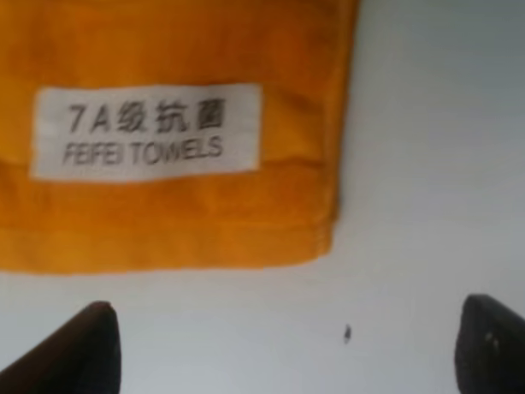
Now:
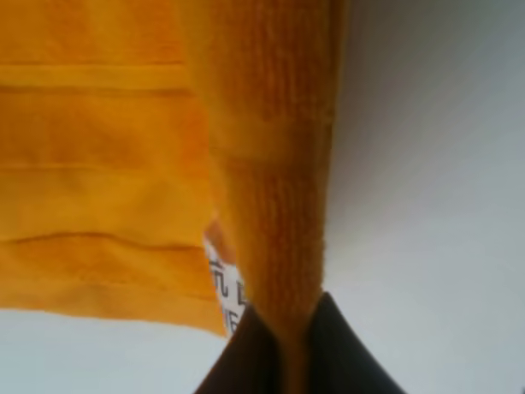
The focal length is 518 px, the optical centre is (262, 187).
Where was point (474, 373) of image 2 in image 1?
[322, 309]
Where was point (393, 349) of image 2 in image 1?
[250, 281]
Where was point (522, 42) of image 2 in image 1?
out of view
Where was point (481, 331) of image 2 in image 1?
[330, 265]
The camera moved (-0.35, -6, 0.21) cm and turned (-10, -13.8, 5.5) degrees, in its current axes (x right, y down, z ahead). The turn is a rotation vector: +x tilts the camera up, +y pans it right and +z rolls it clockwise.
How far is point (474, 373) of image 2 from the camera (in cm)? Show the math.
Match in image 1: (322, 309)
Lens distortion: small
Corrected for the turn = (322, 309) rotated by (10, 13.8, -5.5) degrees = (459, 208)
Disparity in y = 208 − 373 = -165 px
Pixels from centre = 208 − 187 = 21 px
Depth = (focal length × move down − pixels from centre × move ahead) ÷ disparity = (518 × (-6) − 21 × 0.21) ÷ (-165) = (-3108 − 4.41) ÷ (-165) = -3112.41 ÷ (-165) = 18.9 cm
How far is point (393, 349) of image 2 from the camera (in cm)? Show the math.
Match in image 1: (250, 281)
Lens distortion: small
Corrected for the turn = (250, 281) rotated by (10, 13.8, -5.5) degrees = (381, 185)
Disparity in y = 185 − 349 = -164 px
Pixels from centre = 185 − 187 = -2 px
Depth = (focal length × move down − pixels from centre × move ahead) ÷ disparity = (518 × (-6) − (-2) × 0.21) ÷ (-164) = (-3108 − (-0.42)) ÷ (-164) = -3107.58 ÷ (-164) = 18.9 cm
